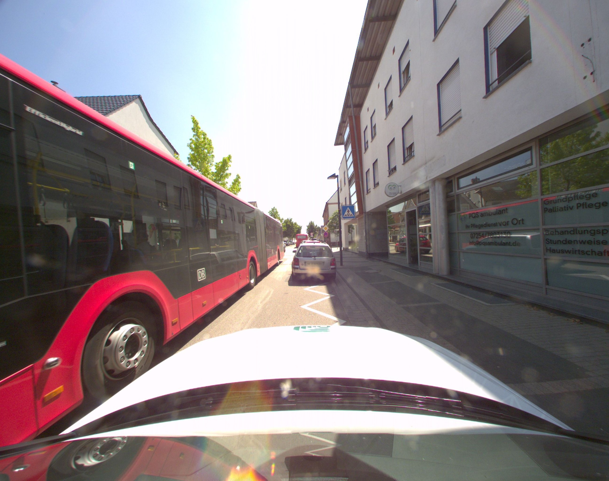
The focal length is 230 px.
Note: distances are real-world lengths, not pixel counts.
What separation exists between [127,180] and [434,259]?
8151 mm

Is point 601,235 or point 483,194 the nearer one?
point 601,235

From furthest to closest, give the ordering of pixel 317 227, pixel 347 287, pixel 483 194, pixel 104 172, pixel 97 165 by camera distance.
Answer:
pixel 317 227
pixel 483 194
pixel 347 287
pixel 104 172
pixel 97 165

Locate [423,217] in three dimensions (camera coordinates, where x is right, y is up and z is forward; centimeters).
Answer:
(456, 84, 906)

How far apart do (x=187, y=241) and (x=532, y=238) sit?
9380mm

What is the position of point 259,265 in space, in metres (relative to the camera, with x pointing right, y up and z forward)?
(-1.85, -0.95, 8.51)

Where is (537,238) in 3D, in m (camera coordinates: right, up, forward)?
(4.44, 0.02, 4.42)

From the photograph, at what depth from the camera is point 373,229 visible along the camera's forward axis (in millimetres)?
15776

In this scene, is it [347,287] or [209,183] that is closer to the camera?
[209,183]

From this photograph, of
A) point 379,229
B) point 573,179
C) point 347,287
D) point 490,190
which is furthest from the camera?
point 379,229

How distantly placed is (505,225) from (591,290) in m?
1.91

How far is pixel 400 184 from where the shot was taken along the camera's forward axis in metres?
9.69

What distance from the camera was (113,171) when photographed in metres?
2.63

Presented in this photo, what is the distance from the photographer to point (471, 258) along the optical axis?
635cm

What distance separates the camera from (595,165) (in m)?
4.35

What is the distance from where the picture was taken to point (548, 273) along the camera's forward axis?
427 cm

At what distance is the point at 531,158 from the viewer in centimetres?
447

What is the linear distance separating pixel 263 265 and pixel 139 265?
21.8 ft

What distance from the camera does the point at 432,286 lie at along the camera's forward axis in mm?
6341

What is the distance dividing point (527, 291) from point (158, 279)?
6670mm

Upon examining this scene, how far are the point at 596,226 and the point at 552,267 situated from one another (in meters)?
0.98

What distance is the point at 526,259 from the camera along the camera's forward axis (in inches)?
186

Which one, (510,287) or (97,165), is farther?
(510,287)
